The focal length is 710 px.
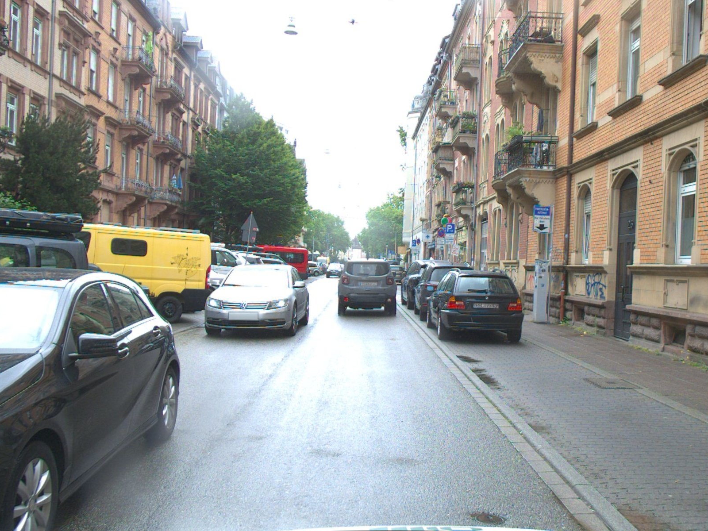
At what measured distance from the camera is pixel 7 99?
95.2 feet

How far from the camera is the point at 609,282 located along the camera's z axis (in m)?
16.3

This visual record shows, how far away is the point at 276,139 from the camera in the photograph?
5683 cm

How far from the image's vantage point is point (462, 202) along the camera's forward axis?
37122 millimetres

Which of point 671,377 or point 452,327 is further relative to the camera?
point 452,327

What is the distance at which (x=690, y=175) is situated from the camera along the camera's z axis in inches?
522

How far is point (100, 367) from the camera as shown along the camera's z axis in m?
4.45

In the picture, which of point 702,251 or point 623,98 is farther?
point 623,98

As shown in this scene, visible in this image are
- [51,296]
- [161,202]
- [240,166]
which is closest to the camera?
[51,296]

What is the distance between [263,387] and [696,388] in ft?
17.9

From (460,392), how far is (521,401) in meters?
0.79

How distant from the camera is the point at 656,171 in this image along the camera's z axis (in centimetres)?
1397

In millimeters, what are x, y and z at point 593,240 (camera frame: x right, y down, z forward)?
(5963, -603, 17564)

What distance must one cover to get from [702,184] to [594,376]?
171 inches

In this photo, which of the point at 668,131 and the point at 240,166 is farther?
the point at 240,166

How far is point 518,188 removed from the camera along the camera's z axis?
22640mm

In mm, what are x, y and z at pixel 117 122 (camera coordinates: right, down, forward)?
(-13303, -7675, 40966)

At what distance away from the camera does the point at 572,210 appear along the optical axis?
63.9ft

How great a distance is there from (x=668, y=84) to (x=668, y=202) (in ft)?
7.12

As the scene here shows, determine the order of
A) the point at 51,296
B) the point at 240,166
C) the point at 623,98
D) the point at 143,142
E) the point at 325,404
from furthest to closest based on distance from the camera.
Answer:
the point at 240,166 → the point at 143,142 → the point at 623,98 → the point at 325,404 → the point at 51,296

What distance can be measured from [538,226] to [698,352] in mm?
8584

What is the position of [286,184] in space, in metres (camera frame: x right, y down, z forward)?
(-5.14, -5.83, 54.50)

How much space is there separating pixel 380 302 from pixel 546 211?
537 cm
